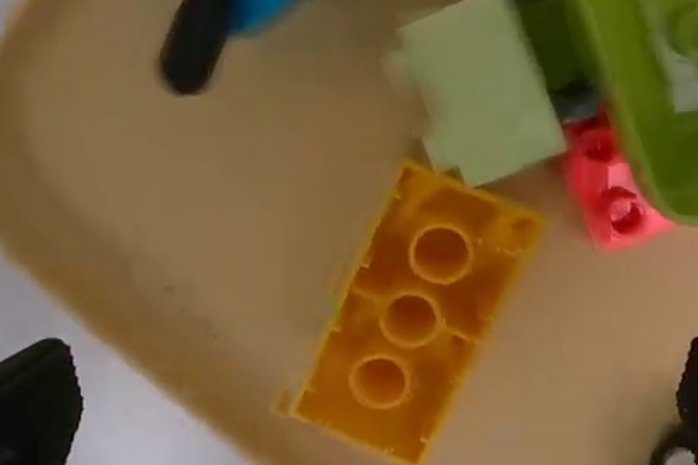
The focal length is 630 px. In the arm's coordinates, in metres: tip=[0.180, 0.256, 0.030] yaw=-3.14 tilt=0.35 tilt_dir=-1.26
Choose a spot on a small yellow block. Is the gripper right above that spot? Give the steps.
Small yellow block: at (449, 246)
Where the gripper would land: (403, 280)
Offset right in the image ≈ 0.010 m
Offset up in the image ≈ 0.007 m
Image right, in the arm's axes = (cos(yaw), sin(yaw)) = (cos(-3.14), sin(-3.14)) = (-1.000, -0.002)
Image up, in the arm's axes = (-sin(yaw), cos(yaw)) = (0.002, -1.000)
Move = offset right × image right + offset up × image up = 0.010 × (-1.000, -0.002) + 0.007 × (0.002, -1.000) = (-0.010, -0.007) m
Target = tip + move = (0.180, 0.256) + (-0.010, -0.007) = (0.170, 0.249) m
Length of the move = √((-0.010)² + (-0.007)²) = 0.012 m
Lined up (within 0.02 m)? 0.012 < 0.02, so yes
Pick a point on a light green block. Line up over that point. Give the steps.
Light green block: at (467, 60)
Where the gripper would land: (403, 280)
Offset right in the image ≈ 0.013 m
Offset up in the image ≈ 0.046 m
Image right, in the arm's axes = (cos(yaw), sin(yaw)) = (cos(-3.14), sin(-3.14)) = (-1.000, -0.002)
Image up, in the arm's axes = (-sin(yaw), cos(yaw)) = (0.002, -1.000)
Move = offset right × image right + offset up × image up = 0.013 × (-1.000, -0.002) + 0.046 × (0.002, -1.000) = (-0.013, -0.046) m
Target = tip + move = (0.180, 0.256) + (-0.013, -0.046) = (0.167, 0.210) m
Length of the move = √((-0.013)² + (-0.046)²) = 0.048 m
Lined up before the move (within 0.02 m)? 0.048 ≥ 0.02, so no
